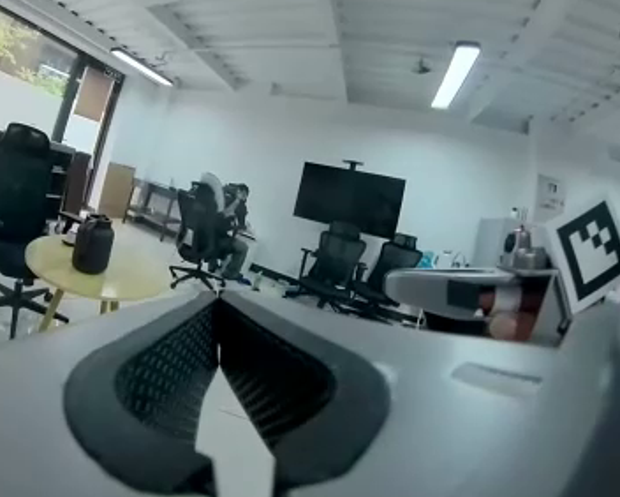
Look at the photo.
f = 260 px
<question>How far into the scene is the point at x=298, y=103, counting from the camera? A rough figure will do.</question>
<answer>371 centimetres</answer>
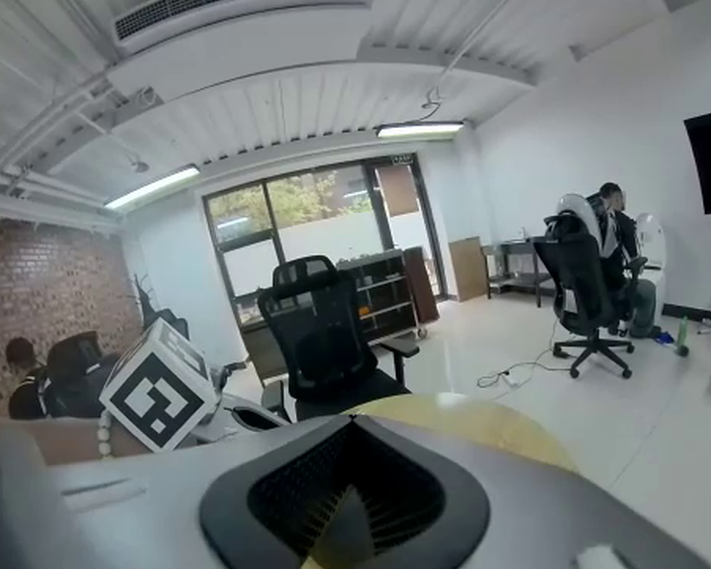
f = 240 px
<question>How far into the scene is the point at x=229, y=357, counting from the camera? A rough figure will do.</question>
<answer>324 centimetres</answer>
